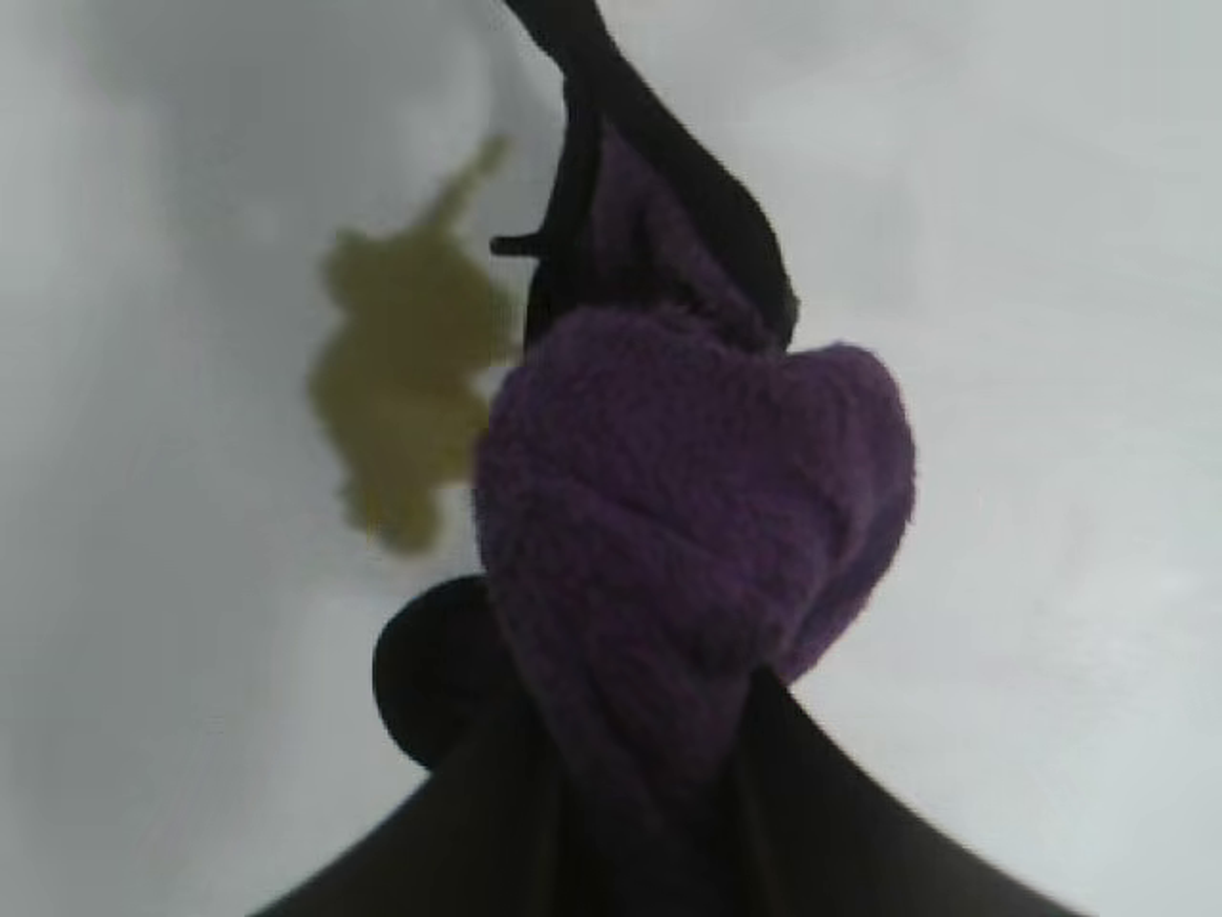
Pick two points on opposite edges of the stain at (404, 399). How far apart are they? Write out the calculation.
Physical size ~ 7.5 cm
Edges: (385, 543), (432, 200)
Apparent size = sqrt((432 - 385)**2 + (543 - 200)**2) = 346 px
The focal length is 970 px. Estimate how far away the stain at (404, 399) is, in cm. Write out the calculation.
Depth = focal length * physical size / apparent size = 970 * 7.5 / 346 = 21.0 cm
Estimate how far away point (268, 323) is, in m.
0.21
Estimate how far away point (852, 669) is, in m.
0.22
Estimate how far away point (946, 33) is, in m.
0.20
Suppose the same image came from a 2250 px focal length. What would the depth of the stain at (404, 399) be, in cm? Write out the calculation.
Depth = focal length * physical size / apparent size = 2250 * 7.5 / 346 = 48.8 cm
